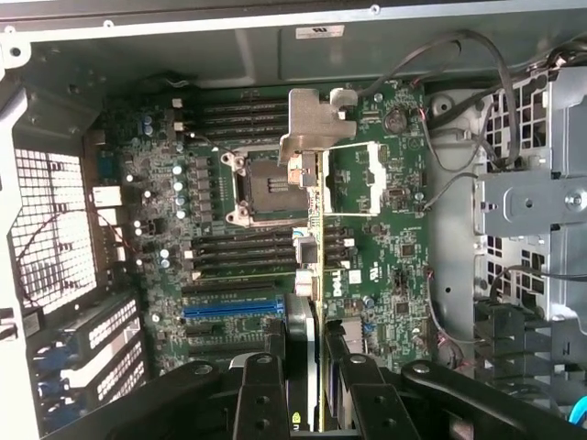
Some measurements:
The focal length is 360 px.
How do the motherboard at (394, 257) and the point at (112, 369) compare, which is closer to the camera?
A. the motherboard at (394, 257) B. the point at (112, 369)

B

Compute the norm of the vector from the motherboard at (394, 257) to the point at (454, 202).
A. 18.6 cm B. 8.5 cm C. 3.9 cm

B

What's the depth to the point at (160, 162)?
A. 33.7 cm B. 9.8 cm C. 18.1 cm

A

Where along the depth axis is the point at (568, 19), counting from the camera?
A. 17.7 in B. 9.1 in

B

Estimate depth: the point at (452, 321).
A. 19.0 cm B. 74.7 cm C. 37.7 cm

C

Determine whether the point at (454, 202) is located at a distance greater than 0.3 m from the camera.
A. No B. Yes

B

